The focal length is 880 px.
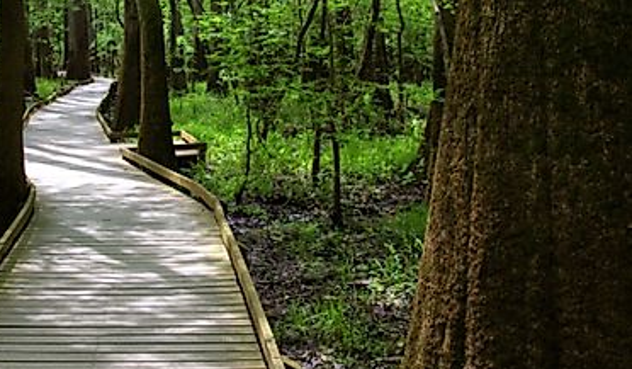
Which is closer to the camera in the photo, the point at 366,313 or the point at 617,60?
the point at 617,60

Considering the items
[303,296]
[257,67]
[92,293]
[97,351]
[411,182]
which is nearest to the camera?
[97,351]

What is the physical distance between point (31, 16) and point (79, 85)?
9.76ft

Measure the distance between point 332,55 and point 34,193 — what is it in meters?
3.95

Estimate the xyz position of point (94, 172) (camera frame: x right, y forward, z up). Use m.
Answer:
(-3.32, 12.92, 0.17)

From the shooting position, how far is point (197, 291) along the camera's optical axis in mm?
7348

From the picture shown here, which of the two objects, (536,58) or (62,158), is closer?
(536,58)

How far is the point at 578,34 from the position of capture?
3.15 metres

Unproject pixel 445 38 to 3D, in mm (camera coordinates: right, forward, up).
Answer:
(1263, 8857, 1450)

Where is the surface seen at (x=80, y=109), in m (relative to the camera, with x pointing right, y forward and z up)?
(-6.14, 22.36, 1.93)

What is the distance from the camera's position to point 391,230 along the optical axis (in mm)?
10574

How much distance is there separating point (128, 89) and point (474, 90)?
13.8 metres

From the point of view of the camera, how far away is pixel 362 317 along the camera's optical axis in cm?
791

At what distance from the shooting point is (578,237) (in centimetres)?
315

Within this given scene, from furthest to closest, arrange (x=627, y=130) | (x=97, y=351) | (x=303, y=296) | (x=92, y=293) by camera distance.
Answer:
(x=303, y=296), (x=92, y=293), (x=97, y=351), (x=627, y=130)

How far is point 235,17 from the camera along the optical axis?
12.1 meters

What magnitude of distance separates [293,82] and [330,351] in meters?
4.81

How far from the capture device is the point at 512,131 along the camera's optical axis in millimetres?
3255

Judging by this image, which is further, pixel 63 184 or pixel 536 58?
pixel 63 184

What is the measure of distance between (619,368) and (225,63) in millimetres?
8719

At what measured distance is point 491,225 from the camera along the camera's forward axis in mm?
3288

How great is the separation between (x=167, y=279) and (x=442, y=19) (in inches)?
161

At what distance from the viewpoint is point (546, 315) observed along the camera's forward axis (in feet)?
10.5
